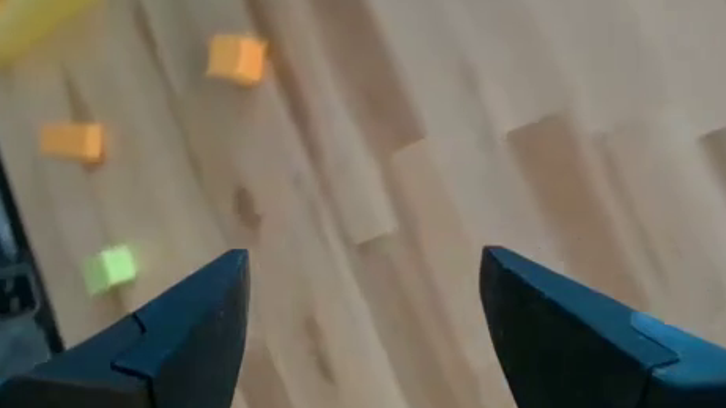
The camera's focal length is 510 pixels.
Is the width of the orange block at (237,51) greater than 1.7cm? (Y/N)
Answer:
Y
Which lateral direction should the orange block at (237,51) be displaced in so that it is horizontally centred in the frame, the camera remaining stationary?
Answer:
right
